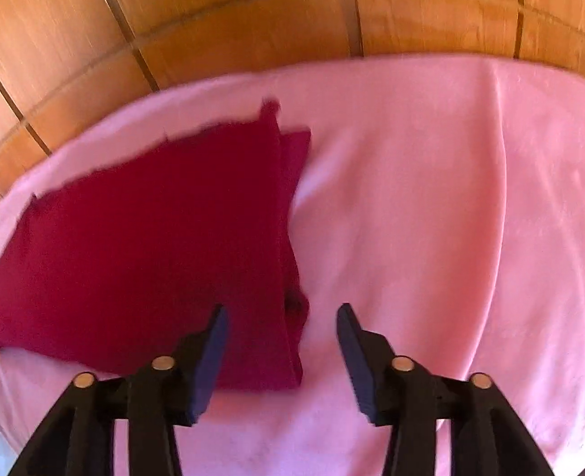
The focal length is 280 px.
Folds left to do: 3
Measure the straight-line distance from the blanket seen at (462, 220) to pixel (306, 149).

14.2 cm.

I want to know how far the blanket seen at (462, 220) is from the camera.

17.6 cm.

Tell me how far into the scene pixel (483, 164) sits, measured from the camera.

19.8 cm.

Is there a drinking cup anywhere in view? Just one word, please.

No

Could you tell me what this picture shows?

A dark red folded cloth lies on a larger pink fabric, with brown wooden panels along the top and two black gripper fingers at the bottom.

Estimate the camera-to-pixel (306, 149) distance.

23.5 cm.

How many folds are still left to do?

There are 3 folds left to do.

